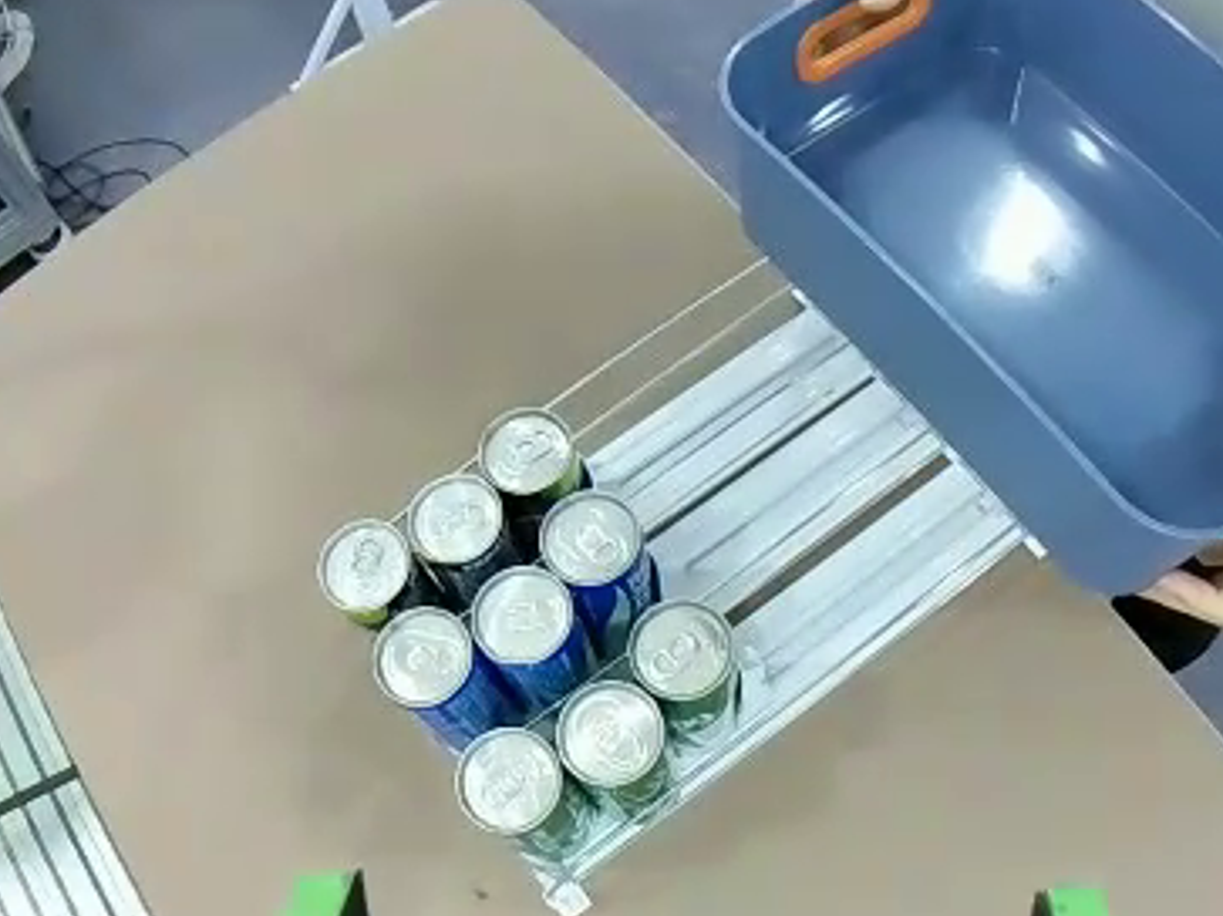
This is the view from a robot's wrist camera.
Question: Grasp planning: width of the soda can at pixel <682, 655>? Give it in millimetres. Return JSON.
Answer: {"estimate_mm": 47}

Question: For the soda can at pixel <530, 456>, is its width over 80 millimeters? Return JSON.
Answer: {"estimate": false}

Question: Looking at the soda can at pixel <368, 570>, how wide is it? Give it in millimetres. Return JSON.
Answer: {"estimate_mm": 51}

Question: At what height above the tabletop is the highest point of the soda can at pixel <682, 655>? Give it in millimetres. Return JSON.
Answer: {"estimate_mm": 140}

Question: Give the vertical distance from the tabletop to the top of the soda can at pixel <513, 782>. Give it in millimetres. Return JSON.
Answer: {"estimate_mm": 142}

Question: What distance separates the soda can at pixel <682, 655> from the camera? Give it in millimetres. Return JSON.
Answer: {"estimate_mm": 585}

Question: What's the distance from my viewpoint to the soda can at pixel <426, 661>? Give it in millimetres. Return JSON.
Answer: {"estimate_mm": 590}

